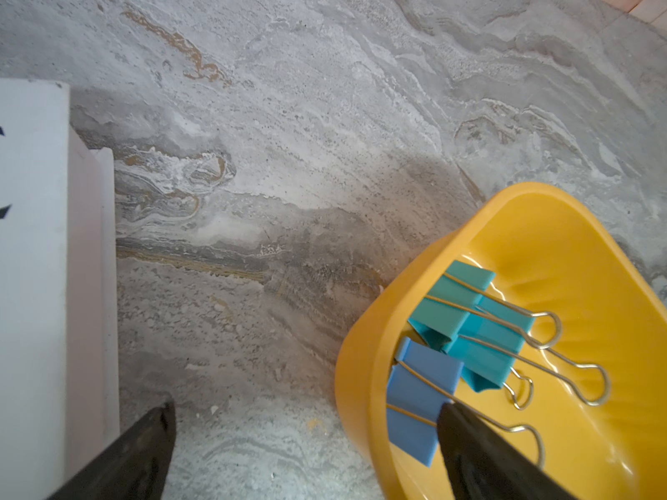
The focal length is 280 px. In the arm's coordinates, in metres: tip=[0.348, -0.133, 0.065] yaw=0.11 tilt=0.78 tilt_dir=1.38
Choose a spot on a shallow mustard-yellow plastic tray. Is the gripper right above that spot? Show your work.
Shallow mustard-yellow plastic tray: pixel (634, 446)
Going straight down, the gripper lands at: (280, 385)
Gap right in the picture ≈ 0.222 m
Gap up in the picture ≈ -0.041 m
Picture right, in the arm's axes = (cos(yaw), sin(yaw)) = (cos(0.11), sin(0.11)) = (0.994, 0.110)
Picture up, in the arm's axes = (-sin(yaw), cos(yaw)) = (-0.110, 0.994)
Move = gap right · picture right + gap up · picture up = 0.222 · (0.994, 0.110) + (-0.041) · (-0.110, 0.994) = (0.225, -0.016) m
Goal = tip + move = (0.348, -0.133) + (0.225, -0.016) = (0.573, -0.149) m
Distance to move = √(0.225² + (-0.016)²) = 0.226 m
Lined up (within 0.02 m)? 0.226 ≥ 0.02, so no
